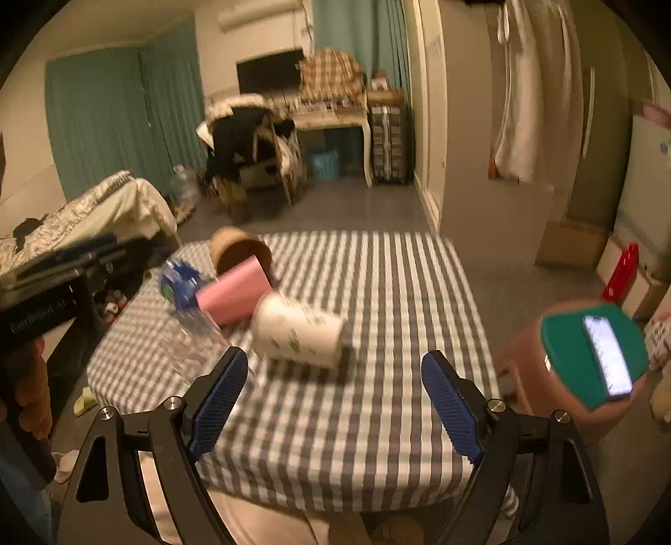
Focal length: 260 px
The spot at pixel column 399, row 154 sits 1.94 m from the camera.
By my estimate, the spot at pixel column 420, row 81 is 1.46 m from the camera.
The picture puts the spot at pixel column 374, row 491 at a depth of 0.16 m.
